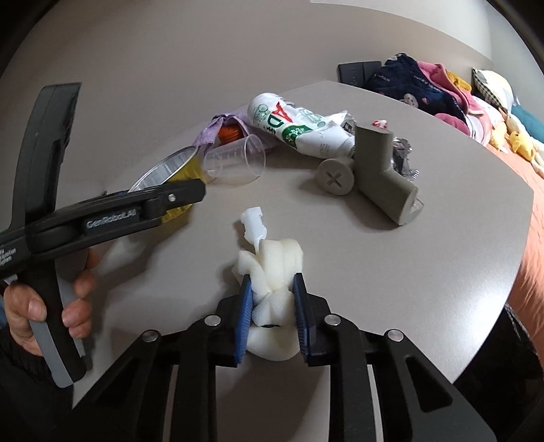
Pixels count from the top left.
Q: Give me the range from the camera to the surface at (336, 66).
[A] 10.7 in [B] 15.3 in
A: B
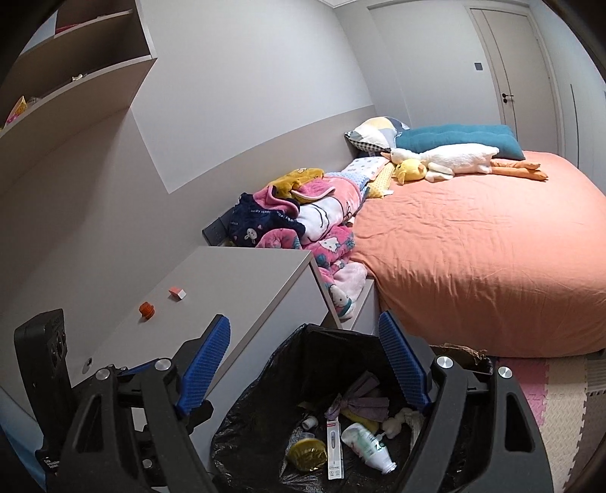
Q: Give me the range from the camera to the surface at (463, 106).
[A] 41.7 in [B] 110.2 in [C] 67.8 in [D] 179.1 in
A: C
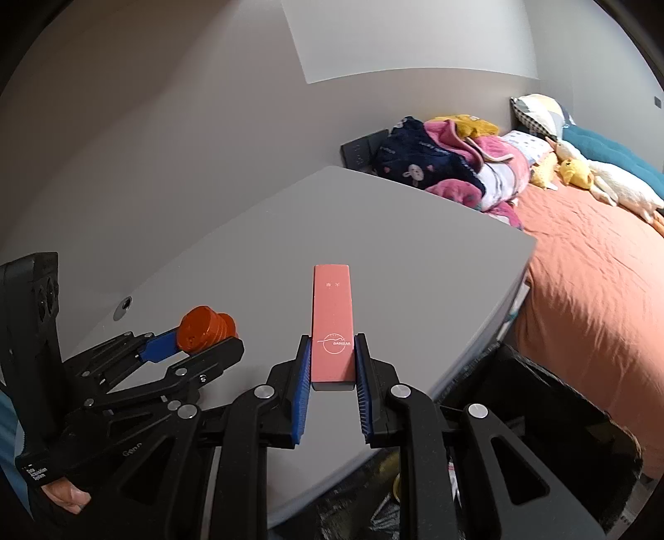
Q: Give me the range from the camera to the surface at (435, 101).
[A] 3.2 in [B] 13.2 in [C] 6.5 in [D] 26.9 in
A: D
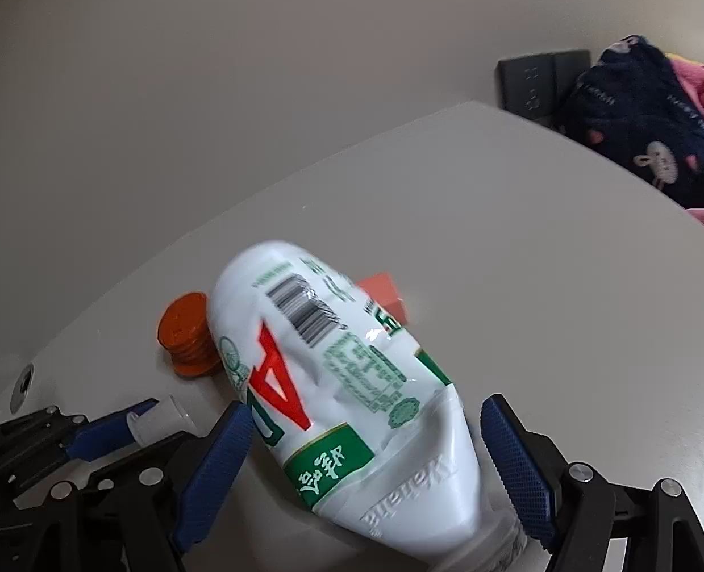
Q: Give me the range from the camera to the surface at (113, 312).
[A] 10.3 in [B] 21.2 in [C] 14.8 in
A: A
